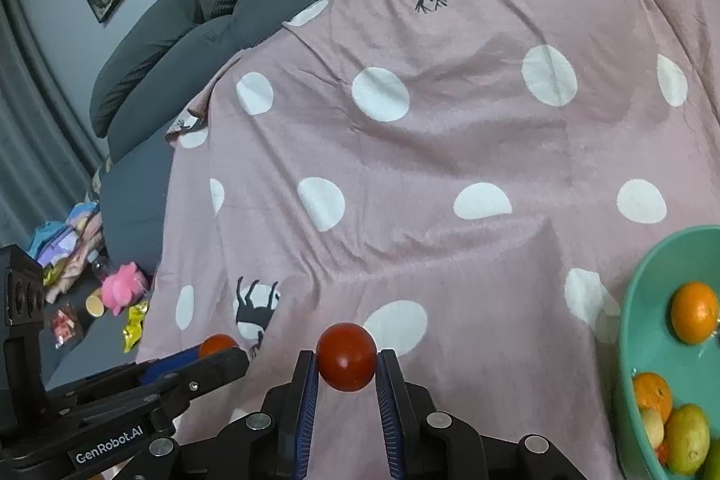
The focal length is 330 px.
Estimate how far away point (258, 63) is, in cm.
38.0
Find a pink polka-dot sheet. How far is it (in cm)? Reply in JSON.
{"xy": [452, 160], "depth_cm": 34.8}
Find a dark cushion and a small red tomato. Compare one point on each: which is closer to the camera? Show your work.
Dark cushion: at (179, 76), depth: about 59.7 cm
Small red tomato: at (346, 350), depth: about 11.7 cm
Comparison: 11.7 < 59.7
Closer to the camera: small red tomato
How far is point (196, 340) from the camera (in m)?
0.412
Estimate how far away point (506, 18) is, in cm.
23.6
